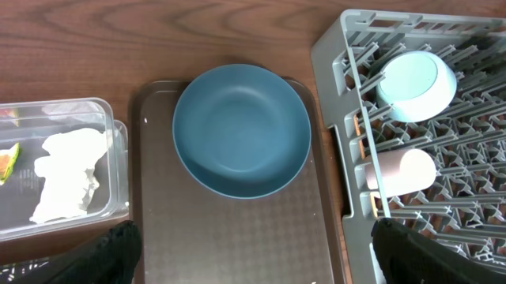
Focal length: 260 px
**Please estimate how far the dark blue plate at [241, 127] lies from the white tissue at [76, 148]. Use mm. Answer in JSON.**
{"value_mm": 229}

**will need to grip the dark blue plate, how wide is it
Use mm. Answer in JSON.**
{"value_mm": 200}

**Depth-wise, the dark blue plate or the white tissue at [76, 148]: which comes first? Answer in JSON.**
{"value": "white tissue"}

